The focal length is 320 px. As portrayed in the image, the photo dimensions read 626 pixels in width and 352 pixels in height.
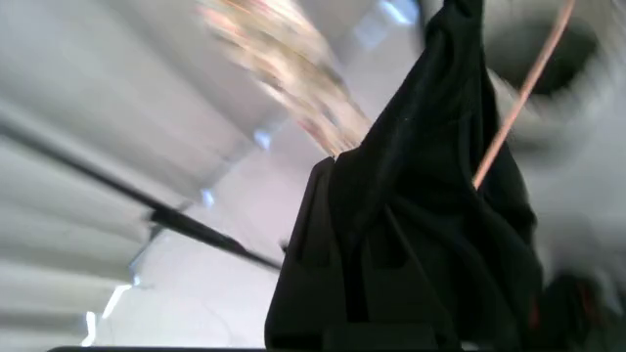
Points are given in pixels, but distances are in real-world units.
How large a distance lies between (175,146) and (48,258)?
0.668 m

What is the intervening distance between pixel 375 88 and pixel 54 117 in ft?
4.081

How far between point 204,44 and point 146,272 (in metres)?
1.094

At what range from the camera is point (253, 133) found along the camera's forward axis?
5.376 ft

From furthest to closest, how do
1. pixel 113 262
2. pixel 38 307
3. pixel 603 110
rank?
pixel 113 262, pixel 38 307, pixel 603 110

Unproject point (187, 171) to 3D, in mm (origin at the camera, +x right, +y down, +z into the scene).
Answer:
(-587, -28, 1506)

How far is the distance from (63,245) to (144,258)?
1.145ft

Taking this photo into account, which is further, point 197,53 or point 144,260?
point 144,260

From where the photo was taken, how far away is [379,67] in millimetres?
1532

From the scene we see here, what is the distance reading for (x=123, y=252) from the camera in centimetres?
154.3

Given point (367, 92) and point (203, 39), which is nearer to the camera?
point (203, 39)

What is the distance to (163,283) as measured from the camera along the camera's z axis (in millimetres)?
1467

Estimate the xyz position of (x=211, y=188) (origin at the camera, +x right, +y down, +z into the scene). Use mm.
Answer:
(-503, 55, 1610)

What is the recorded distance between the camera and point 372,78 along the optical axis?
1520mm

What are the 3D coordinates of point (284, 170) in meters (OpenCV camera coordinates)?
(-0.126, -0.032, 1.485)

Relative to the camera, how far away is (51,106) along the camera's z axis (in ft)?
3.290

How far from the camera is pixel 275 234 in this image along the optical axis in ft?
4.449

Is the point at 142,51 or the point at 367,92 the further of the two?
the point at 367,92

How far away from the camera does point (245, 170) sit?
5.176 ft

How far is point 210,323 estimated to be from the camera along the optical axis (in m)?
1.284

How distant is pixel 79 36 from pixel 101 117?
0.916 ft

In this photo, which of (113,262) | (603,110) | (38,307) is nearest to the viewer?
(603,110)

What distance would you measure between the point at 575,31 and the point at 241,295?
139.1 centimetres
